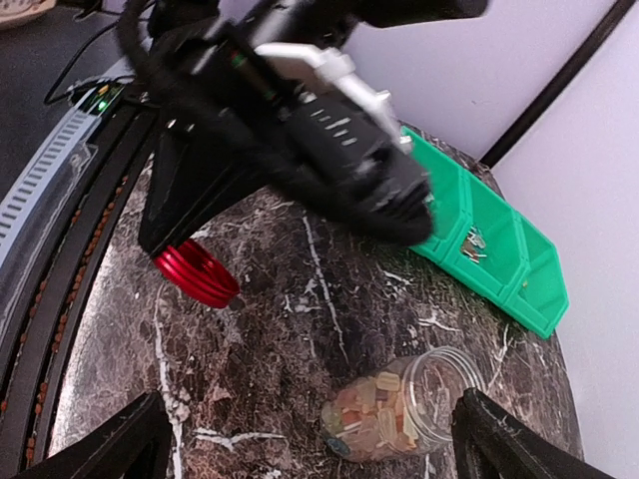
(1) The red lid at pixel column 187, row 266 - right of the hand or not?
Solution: no
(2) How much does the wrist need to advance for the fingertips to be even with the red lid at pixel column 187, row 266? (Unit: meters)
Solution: Roughly 0.078 meters ahead of the tips.
